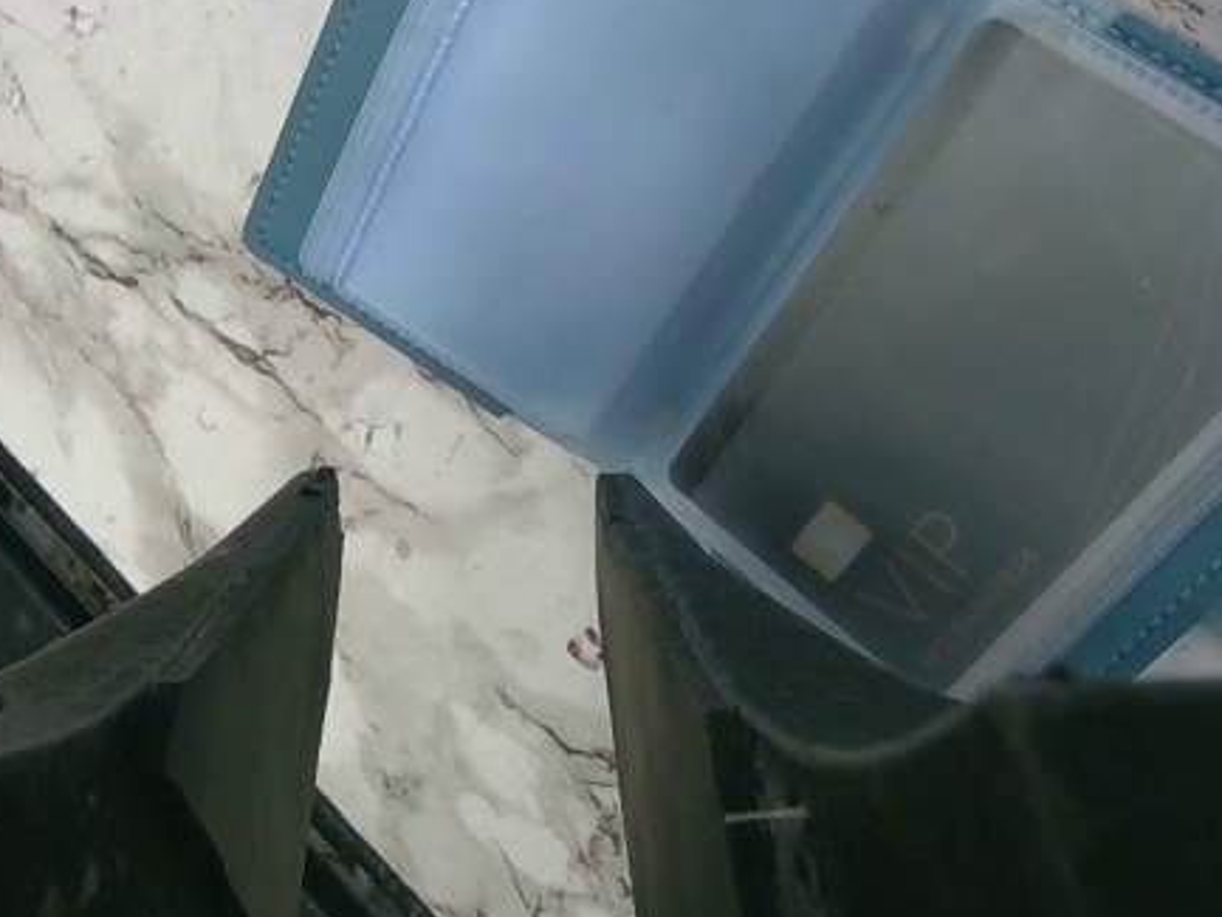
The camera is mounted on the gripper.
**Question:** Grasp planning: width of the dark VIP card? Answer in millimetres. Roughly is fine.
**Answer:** 53

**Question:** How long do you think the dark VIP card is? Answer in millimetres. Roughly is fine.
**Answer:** 85

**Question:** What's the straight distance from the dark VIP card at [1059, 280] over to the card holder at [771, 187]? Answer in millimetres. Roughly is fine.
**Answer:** 41

